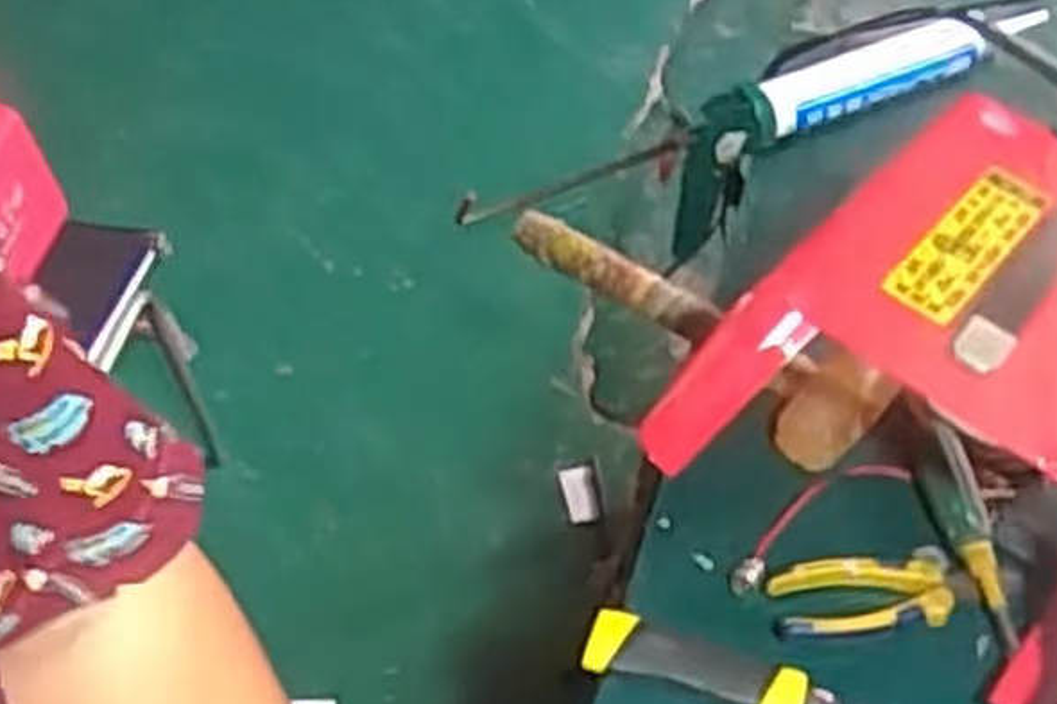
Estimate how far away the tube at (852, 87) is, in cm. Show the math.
Edges: (736, 122), (1046, 9)
Actual size ≈ 26.1 cm
Size in pixels = √((1046 − 736)² + (122 − 9)²) = 330 px
Focal length ≈ 1360 px
Distance = focal length × actual size / size in pixels = 1360 × 26.1 / 330 = 107.6 cm
